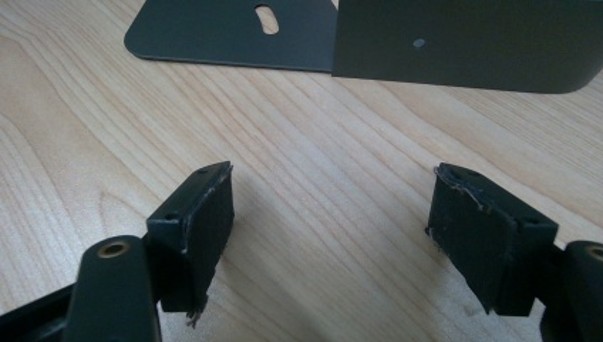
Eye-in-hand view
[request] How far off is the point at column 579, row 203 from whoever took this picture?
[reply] 109 mm
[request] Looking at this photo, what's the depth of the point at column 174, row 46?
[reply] 148 mm
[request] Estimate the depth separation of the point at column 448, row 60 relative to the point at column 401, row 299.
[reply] 33 mm
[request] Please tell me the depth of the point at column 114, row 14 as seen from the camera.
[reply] 162 mm
